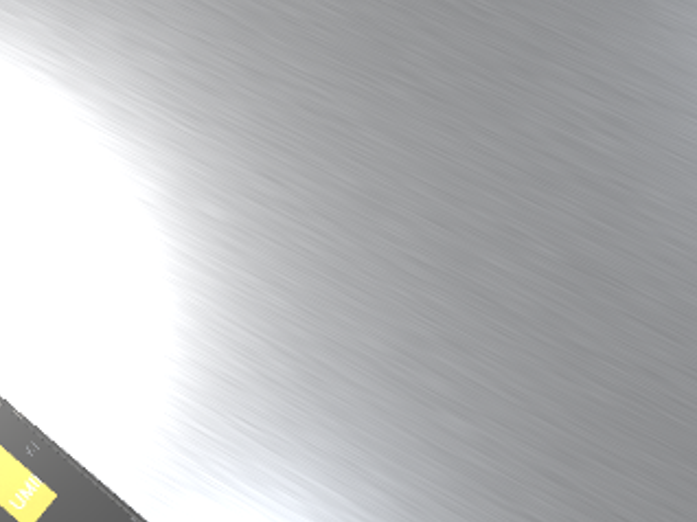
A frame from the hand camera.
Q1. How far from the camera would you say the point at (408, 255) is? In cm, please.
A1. 42.2

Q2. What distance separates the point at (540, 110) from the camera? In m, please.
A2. 0.438

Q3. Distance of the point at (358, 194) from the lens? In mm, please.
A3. 427

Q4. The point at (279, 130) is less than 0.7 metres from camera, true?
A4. yes

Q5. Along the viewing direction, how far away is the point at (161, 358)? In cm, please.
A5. 40.8

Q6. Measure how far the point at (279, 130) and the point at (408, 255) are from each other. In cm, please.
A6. 7.1

